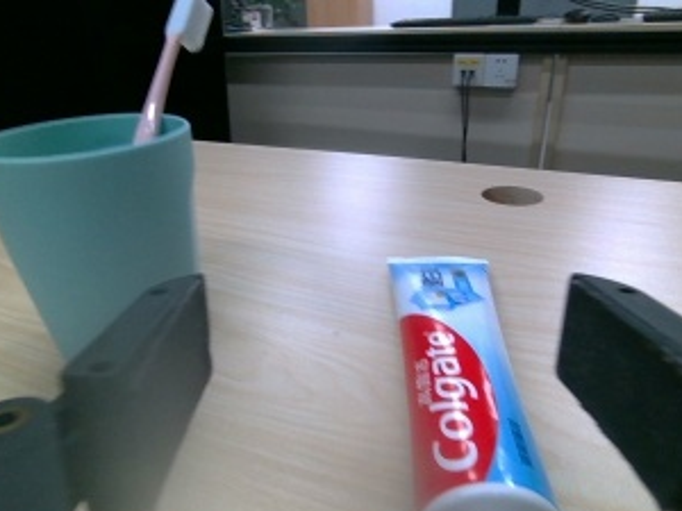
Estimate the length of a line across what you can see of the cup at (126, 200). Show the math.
Real size ~ 8.0 cm
Opposite edges: (9, 255), (193, 170)
Apparent size = sqrt((193 - 9)**2 + (255 - 170)**2) = 203 px
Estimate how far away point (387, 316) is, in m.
0.256
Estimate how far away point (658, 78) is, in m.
1.181
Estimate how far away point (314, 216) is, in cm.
38.4
